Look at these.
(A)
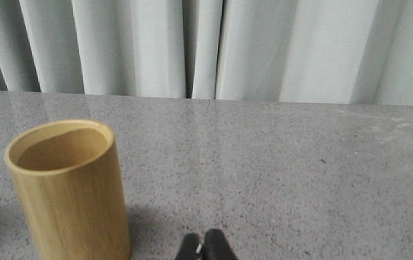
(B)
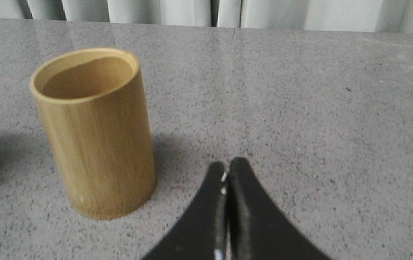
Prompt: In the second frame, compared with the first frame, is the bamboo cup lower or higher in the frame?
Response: Higher.

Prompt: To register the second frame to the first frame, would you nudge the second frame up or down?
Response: Down.

